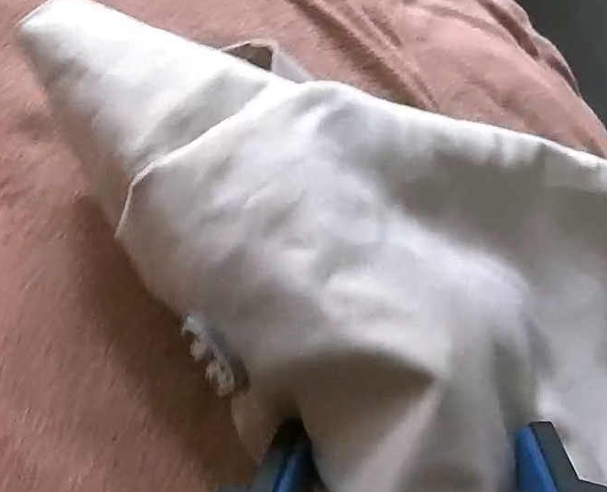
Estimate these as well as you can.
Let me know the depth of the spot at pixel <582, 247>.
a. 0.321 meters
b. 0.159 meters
b
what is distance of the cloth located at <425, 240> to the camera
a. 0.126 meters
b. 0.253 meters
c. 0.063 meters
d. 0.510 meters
a
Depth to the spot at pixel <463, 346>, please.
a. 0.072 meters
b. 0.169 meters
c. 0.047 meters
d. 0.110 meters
d
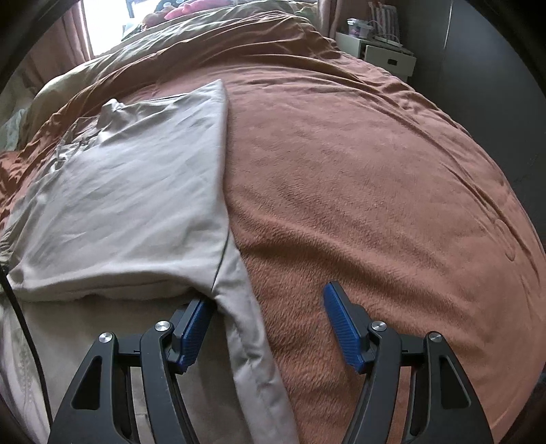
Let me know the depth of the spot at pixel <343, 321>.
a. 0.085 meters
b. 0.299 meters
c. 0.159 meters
a
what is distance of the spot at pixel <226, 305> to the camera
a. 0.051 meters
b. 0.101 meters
b
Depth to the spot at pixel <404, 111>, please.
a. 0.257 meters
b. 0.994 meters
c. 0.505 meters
a
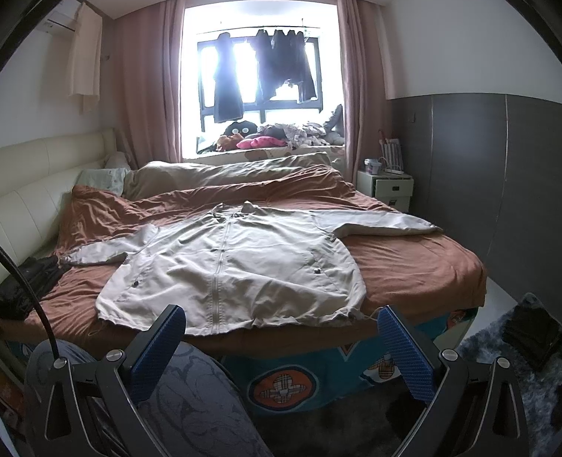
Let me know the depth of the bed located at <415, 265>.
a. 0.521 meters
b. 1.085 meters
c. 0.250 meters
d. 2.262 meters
a
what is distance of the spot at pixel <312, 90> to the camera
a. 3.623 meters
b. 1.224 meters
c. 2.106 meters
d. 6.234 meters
c
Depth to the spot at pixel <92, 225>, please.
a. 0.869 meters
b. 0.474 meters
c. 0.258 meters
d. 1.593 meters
a
